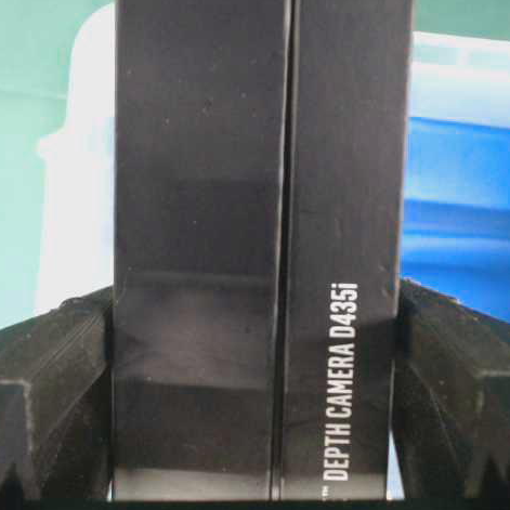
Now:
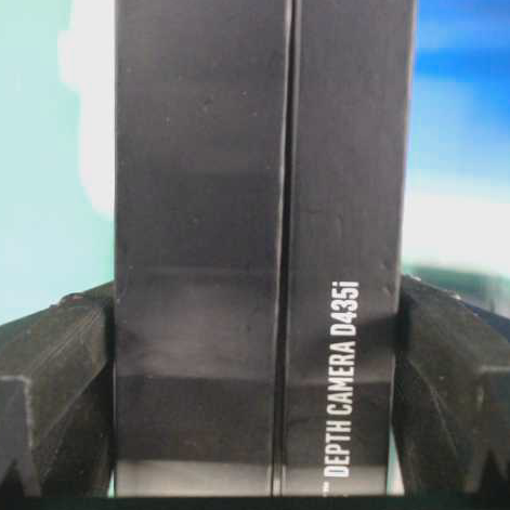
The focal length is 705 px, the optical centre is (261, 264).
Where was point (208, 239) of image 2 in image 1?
moved
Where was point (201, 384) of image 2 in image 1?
moved
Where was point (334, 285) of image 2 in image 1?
moved
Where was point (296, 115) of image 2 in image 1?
moved
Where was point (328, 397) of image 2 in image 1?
moved
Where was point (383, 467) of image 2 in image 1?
moved
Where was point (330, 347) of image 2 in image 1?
moved
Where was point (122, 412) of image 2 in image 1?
moved
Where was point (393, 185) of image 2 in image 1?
moved
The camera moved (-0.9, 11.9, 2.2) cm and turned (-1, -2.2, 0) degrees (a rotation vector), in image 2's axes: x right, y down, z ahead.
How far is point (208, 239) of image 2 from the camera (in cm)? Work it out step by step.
In image 1: it moved, so can't triangulate
Depth by eye: about 12.0 cm
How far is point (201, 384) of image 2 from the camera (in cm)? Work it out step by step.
In image 1: it moved, so can't triangulate
Depth by eye: about 12.3 cm
